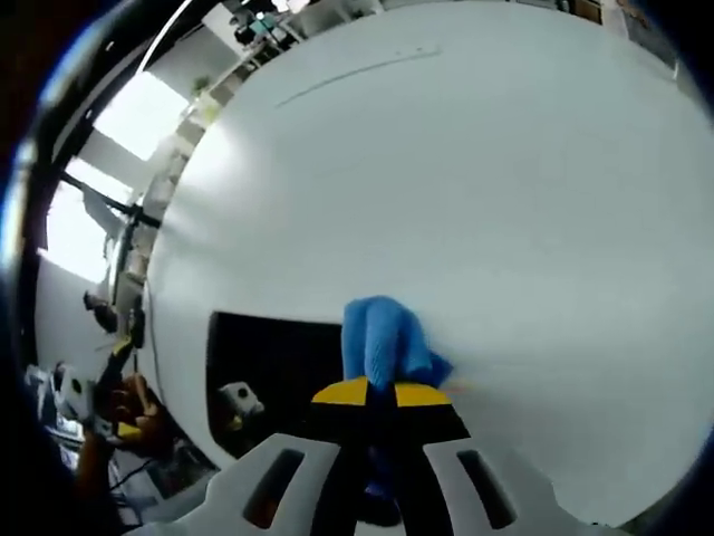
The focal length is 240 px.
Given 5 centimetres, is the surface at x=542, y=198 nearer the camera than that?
No
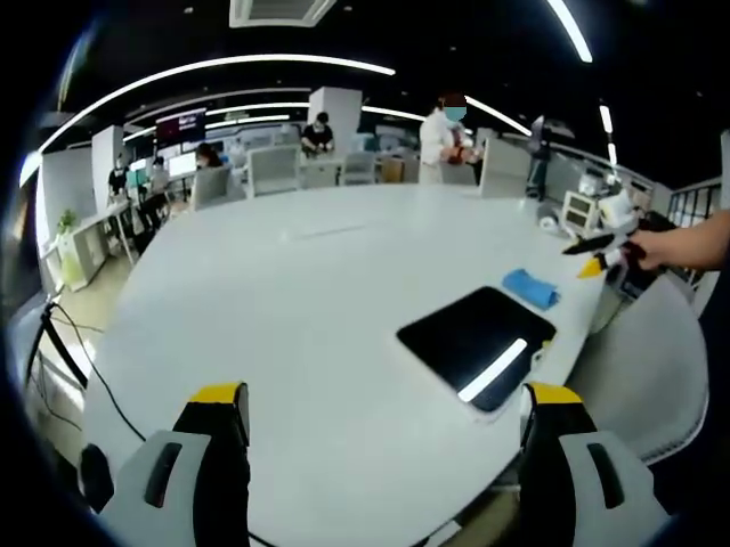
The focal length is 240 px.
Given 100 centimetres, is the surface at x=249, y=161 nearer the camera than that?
No
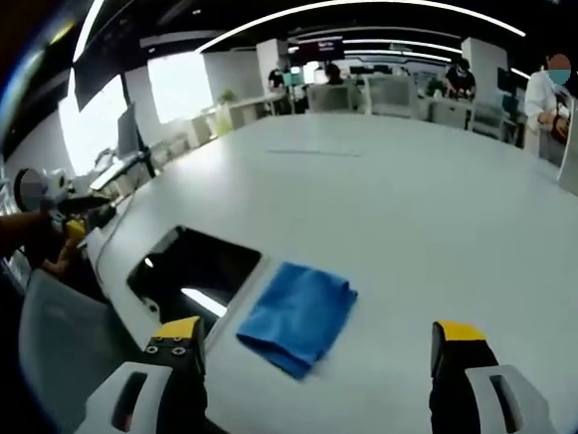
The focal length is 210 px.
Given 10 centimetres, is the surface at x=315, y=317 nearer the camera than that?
No
